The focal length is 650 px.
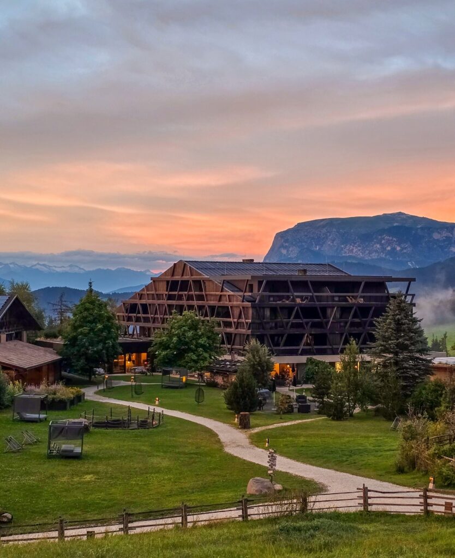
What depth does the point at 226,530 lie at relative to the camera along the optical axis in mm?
21031

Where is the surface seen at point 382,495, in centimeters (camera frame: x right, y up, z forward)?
(628, -875, 2641)

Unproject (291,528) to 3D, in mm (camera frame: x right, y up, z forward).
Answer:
(2038, -8003, 20922)

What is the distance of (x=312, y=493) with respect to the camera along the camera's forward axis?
26609mm

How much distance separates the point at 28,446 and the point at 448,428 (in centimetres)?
2197

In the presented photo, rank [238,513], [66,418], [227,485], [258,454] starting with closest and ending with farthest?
[238,513]
[227,485]
[258,454]
[66,418]

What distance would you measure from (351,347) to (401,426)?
23.6 m

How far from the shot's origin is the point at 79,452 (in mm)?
33469

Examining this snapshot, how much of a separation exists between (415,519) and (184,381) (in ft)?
167

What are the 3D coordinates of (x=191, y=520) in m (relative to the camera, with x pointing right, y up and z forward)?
(-1.26, -8.53, 23.05)

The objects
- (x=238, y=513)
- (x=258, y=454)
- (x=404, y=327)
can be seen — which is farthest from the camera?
(x=404, y=327)

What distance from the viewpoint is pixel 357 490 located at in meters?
25.6

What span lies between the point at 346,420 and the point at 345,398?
219cm

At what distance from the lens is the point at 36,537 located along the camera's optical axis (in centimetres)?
2105

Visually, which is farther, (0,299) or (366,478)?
(0,299)

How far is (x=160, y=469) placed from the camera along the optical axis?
3234 centimetres

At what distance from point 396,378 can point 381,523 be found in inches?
1260

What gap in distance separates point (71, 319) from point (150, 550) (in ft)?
203

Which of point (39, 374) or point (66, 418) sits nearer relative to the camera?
point (66, 418)

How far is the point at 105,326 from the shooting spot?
250 ft

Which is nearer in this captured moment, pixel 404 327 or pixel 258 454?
pixel 258 454

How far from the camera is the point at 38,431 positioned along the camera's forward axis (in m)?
39.8

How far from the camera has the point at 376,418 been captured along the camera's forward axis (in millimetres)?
53031
